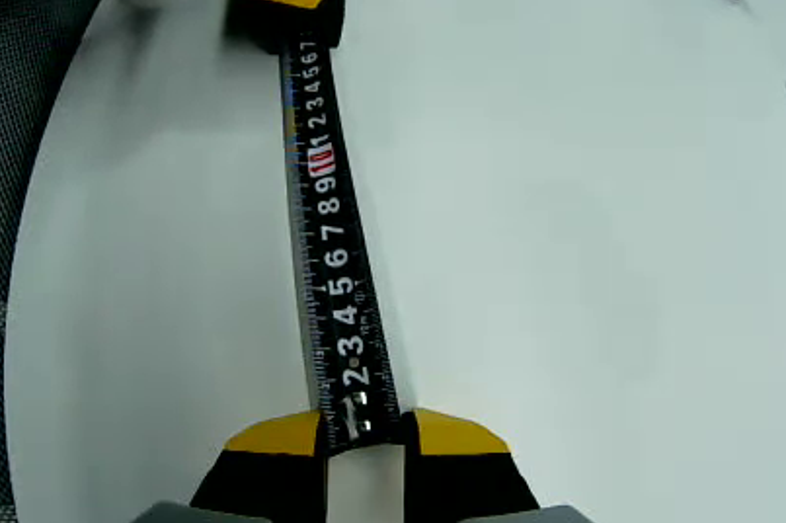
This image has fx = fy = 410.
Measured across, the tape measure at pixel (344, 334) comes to 1 inch.
